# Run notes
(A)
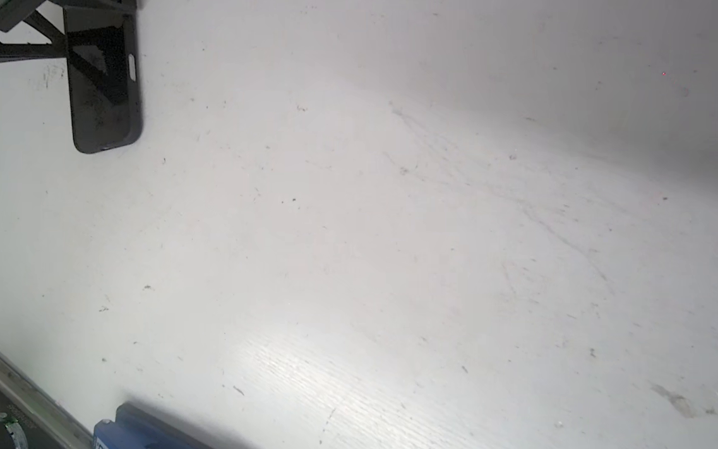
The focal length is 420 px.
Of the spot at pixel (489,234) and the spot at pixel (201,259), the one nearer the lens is the spot at pixel (489,234).
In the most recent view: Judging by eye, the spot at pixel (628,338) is 22.9 centimetres from the camera.
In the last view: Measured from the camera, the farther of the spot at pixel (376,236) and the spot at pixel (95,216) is the spot at pixel (95,216).
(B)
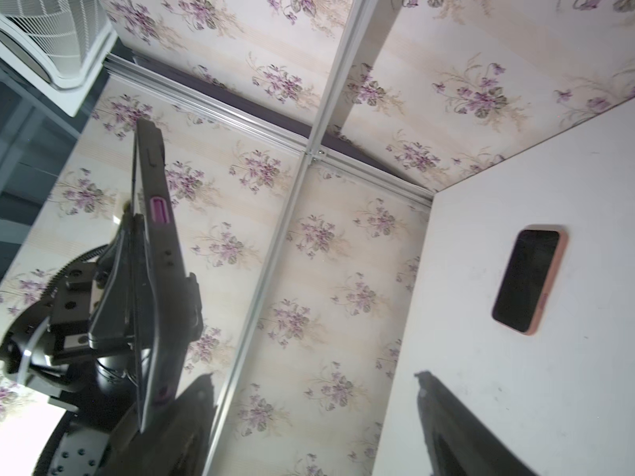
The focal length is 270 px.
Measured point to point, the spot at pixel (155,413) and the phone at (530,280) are 49.7 centimetres apart.
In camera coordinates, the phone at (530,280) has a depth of 41.3 centimetres.
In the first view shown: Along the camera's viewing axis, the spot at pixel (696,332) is 22.2 centimetres out.
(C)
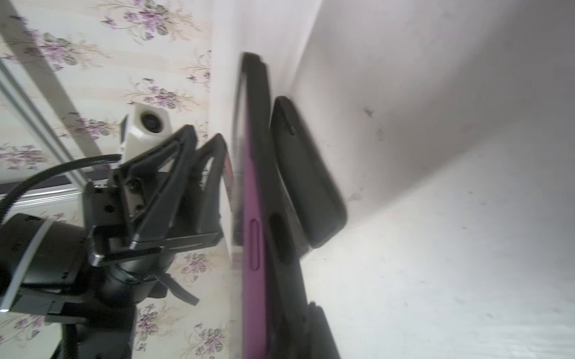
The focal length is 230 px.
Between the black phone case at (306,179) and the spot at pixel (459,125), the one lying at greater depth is the black phone case at (306,179).
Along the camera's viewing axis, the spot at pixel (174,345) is 71.3 centimetres out.
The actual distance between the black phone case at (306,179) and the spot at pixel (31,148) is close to 87.6 centimetres.
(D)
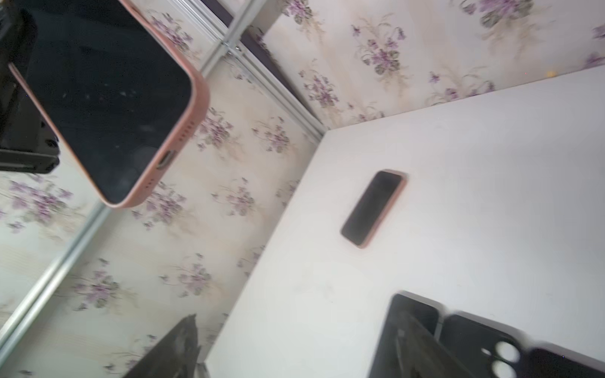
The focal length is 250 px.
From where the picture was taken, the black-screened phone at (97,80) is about 12.0 centimetres away.
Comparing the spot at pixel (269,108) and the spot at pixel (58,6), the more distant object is the spot at pixel (269,108).
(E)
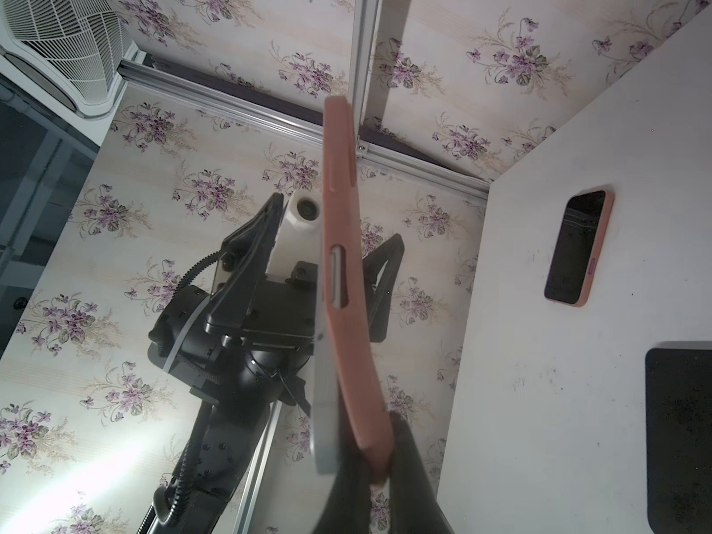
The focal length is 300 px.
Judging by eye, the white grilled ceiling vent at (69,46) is 172.1 centimetres from the camera.
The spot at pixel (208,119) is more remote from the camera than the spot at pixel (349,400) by 69.2 centimetres.
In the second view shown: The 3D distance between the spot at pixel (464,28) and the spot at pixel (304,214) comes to 49.7 centimetres.
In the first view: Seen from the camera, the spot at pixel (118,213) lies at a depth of 32.4 centimetres.
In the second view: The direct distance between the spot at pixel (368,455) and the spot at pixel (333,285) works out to 41.7 centimetres.
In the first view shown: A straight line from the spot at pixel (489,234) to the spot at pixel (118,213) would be 27.8 centimetres long.
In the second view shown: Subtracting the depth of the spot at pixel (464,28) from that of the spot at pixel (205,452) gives -32.5 centimetres.
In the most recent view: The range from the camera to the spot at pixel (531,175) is 57.7 centimetres.
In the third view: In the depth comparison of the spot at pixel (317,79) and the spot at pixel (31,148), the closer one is the spot at pixel (317,79).
